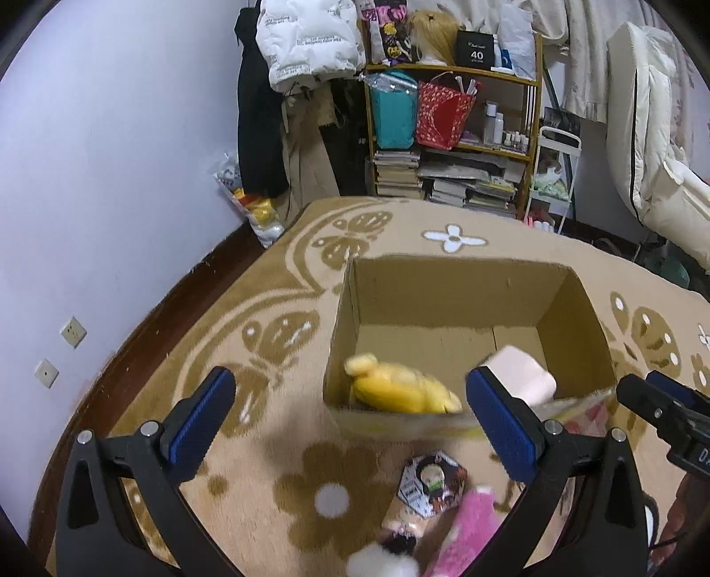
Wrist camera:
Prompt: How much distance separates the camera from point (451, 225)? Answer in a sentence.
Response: Point (451, 225) is at a depth of 497 mm.

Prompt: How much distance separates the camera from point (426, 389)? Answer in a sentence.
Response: Point (426, 389) is at a depth of 200 mm.

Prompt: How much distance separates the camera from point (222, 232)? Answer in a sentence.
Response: Point (222, 232) is at a depth of 1192 mm.

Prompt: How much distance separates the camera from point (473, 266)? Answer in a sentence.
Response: Point (473, 266) is at a depth of 247 mm.

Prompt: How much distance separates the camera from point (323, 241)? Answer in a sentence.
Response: Point (323, 241) is at a depth of 503 mm.

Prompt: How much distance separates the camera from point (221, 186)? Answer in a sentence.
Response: Point (221, 186) is at a depth of 1012 mm.

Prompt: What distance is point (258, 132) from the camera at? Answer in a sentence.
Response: Relative to the camera, point (258, 132) sits at a depth of 875 mm.

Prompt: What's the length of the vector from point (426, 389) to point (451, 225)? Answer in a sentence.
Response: distance from point (426, 389) to point (451, 225) is roughly 385 mm

